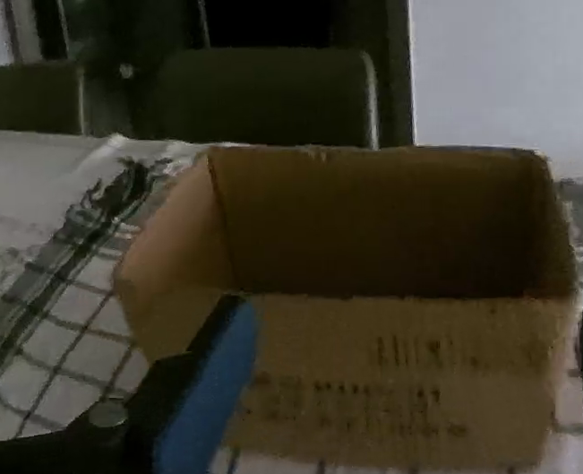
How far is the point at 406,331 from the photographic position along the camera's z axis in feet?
0.791

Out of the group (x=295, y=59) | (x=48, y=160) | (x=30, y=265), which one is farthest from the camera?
(x=48, y=160)

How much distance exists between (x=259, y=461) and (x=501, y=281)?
8.46 inches

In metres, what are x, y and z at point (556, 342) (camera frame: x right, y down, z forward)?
(0.116, 0.051, 0.226)

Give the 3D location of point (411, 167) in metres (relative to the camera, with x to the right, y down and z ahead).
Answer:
(0.078, -0.045, 0.351)

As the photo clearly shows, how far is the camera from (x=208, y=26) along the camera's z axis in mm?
1695

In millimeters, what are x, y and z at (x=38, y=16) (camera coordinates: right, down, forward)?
(-1042, -796, 1895)

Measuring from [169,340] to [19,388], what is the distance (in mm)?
234

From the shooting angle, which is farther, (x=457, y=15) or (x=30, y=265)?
(x=457, y=15)

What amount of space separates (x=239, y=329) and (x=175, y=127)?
2.572ft

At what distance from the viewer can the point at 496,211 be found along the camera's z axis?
352mm

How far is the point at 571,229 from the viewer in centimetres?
25.0

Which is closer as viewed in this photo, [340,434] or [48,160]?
[340,434]

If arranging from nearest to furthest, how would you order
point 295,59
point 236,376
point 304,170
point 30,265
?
point 236,376 → point 304,170 → point 30,265 → point 295,59

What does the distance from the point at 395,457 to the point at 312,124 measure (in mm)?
533

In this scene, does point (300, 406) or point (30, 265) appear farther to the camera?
point (30, 265)

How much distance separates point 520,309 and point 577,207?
0.363 metres

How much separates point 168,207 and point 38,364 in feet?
0.754

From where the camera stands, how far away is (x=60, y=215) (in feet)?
2.200

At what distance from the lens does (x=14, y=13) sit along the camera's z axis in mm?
1832

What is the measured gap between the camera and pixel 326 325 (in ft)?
0.825

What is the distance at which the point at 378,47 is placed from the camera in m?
1.478

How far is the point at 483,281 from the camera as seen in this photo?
0.389 meters
